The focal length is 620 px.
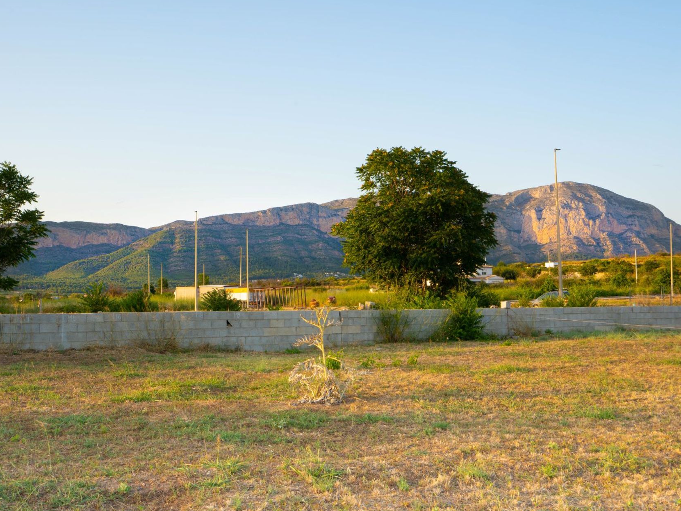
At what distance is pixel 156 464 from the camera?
204 inches

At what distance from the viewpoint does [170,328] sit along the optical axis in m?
14.7

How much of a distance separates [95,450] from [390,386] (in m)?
4.75

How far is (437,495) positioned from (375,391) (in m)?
4.46

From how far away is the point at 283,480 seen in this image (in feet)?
15.8

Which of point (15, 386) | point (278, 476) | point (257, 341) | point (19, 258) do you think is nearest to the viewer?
point (278, 476)

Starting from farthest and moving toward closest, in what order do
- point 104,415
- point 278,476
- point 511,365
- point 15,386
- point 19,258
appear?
1. point 19,258
2. point 511,365
3. point 15,386
4. point 104,415
5. point 278,476

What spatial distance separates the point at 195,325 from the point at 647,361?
10.0 m

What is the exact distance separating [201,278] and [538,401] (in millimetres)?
68133

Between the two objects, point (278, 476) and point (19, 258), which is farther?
point (19, 258)

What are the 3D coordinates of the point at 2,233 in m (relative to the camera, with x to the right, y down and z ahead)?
(-10.41, -0.66, 18.90)

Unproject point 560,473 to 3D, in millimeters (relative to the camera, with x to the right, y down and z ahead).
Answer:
(1750, 1730, 4947)

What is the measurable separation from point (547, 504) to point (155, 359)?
399 inches

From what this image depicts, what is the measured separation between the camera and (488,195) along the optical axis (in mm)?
27199

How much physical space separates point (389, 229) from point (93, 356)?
13771 millimetres

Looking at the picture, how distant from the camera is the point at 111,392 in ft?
28.8

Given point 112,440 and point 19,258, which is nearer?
point 112,440

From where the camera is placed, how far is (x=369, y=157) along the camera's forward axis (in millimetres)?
26857

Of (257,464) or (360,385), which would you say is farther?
(360,385)

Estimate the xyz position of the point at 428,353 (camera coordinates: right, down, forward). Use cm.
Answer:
(201, 224, 1418)

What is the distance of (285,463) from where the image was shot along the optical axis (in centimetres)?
518

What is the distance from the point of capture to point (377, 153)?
26.5 metres

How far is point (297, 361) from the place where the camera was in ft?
41.7
